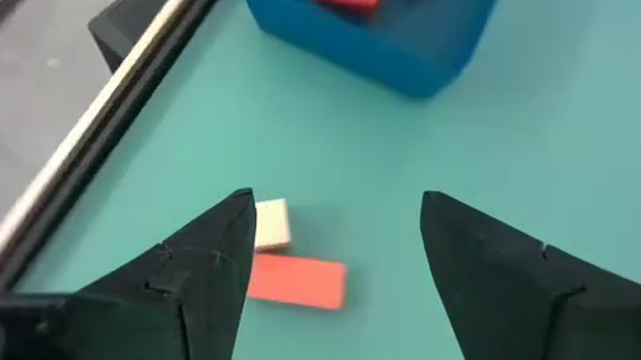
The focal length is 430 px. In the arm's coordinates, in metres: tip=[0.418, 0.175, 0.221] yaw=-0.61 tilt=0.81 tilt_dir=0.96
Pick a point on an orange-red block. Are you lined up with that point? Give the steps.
Orange-red block: pixel (297, 284)
Spot straight below the gripper: (317, 290)
Error right in the image ≈ -0.014 m
Error up in the image ≈ 0.004 m
Image right, in the arm's axes = (cos(yaw), sin(yaw)) = (cos(-0.61), sin(-0.61)) = (0.820, -0.573)
Image up, in the arm's axes = (-sin(yaw), cos(yaw)) = (0.573, 0.820)
Move = error right * image right + error up * image up = -0.014 * (0.820, -0.573) + 0.004 * (0.573, 0.820) = (-0.009, 0.011) m
New position = tip + move = (0.418, 0.175) + (-0.009, 0.011) = (0.409, 0.186) m
Distance to move = sqrt((-0.009)^2 + 0.011^2) = 0.014 m
Lined up (within 0.02 m)? 0.014 < 0.02, so yes
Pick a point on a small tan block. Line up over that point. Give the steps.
Small tan block: pixel (270, 225)
Spot straight below the gripper: (317, 290)
Error right in the image ≈ -0.032 m
Error up in the image ≈ 0.039 m
Image right, in the arm's axes = (cos(yaw), sin(yaw)) = (cos(-0.61), sin(-0.61)) = (0.820, -0.573)
Image up, in the arm's axes = (-sin(yaw), cos(yaw)) = (0.573, 0.820)
Move = error right * image right + error up * image up = -0.032 * (0.820, -0.573) + 0.039 * (0.573, 0.820) = (-0.004, 0.050) m
New position = tip + move = (0.418, 0.175) + (-0.004, 0.050) = (0.414, 0.225) m
Distance to move = sqrt((-0.004)^2 + 0.050^2) = 0.050 m
Lined up before moving (within 0.02 m)? 0.050 >= 0.02, so no
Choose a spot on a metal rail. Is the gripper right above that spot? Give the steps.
Metal rail: pixel (115, 118)
Spot straight below the gripper: (317, 290)
Error right in the image ≈ -0.158 m
Error up in the image ≈ 0.127 m
Image right, in the arm's axes = (cos(yaw), sin(yaw)) = (cos(-0.61), sin(-0.61)) = (0.820, -0.573)
Image up, in the arm's axes = (-sin(yaw), cos(yaw)) = (0.573, 0.820)
Move = error right * image right + error up * image up = -0.158 * (0.820, -0.573) + 0.127 * (0.573, 0.820) = (-0.057, 0.195) m
New position = tip + move = (0.418, 0.175) + (-0.057, 0.195) = (0.361, 0.370) m
Distance to move = sqrt((-0.057)^2 + 0.195^2) = 0.203 m
Lined up (within 0.02 m)? 0.203 >= 0.02, so no
